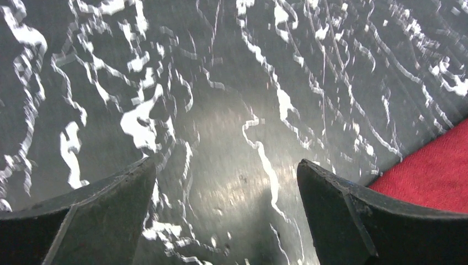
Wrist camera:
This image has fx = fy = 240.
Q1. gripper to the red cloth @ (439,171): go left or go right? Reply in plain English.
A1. My answer: right.

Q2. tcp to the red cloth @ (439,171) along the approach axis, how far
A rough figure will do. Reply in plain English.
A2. Still 1cm.

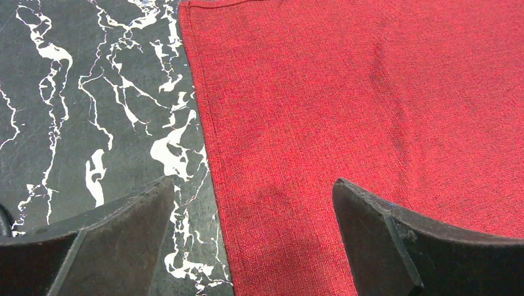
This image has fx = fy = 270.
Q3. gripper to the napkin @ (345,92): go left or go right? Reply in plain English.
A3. My answer: right.

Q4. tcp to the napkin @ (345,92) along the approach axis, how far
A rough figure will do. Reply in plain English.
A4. Still 11cm.

